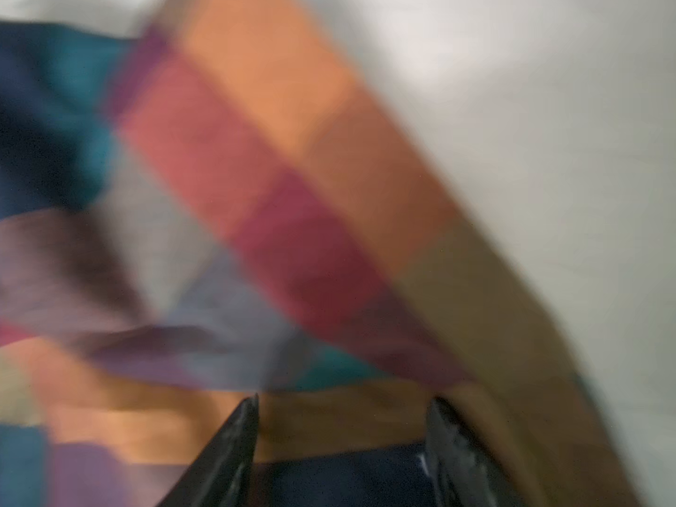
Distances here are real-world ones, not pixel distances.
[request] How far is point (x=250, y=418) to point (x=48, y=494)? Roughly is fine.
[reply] ~4 in.
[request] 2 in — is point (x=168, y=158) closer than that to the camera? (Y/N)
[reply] N.
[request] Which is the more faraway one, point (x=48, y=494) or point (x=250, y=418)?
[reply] Point (x=48, y=494).
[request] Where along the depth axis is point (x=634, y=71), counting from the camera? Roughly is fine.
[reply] ~3 in.
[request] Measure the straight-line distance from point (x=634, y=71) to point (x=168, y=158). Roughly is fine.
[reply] ~5 in.
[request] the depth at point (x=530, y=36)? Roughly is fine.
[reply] ~4 in.
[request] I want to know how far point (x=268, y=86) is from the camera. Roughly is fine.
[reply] ~3 in.
